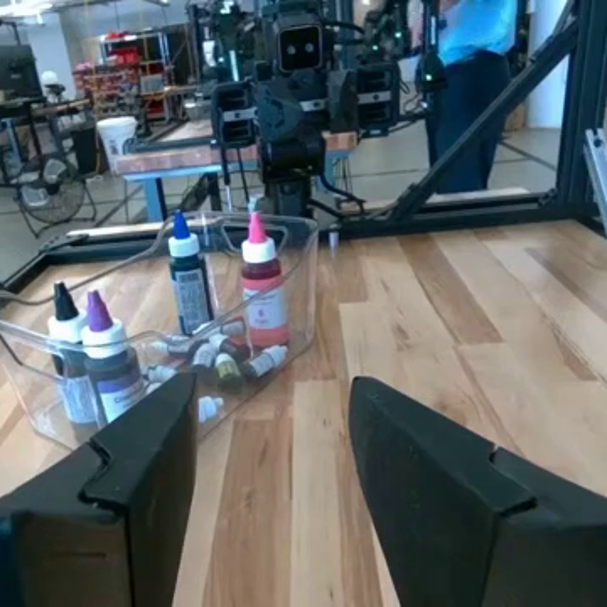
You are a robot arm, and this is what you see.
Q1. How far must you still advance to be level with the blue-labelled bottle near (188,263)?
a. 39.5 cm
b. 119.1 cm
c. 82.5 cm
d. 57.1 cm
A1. a.

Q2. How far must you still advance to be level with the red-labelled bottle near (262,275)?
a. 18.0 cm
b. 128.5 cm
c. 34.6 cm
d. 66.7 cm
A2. c.

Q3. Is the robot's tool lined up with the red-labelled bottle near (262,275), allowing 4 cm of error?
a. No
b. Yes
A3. a.

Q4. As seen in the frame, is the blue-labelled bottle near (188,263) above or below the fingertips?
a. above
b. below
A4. a.

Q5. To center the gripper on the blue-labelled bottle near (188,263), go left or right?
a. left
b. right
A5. a.

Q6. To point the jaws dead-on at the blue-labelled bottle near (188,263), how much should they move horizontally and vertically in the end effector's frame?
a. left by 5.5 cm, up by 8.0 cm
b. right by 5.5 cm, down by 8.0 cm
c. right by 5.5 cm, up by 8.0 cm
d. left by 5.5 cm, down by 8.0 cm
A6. d.

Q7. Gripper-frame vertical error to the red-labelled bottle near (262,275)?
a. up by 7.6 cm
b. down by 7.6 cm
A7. b.

